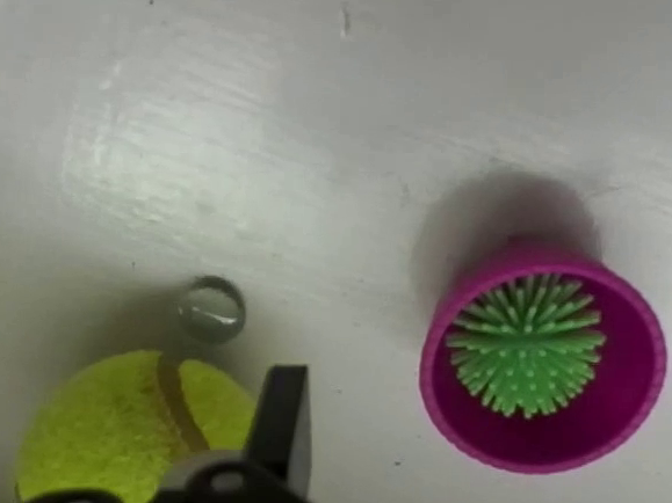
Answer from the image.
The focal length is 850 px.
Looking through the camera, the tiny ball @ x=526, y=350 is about 0.21 metres away.
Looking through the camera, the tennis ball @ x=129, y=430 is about 0.20 metres away.
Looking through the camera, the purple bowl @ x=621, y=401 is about 0.21 metres away.
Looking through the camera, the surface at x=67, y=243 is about 0.23 metres away.
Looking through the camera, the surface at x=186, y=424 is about 0.20 metres away.
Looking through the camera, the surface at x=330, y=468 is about 0.26 metres away.
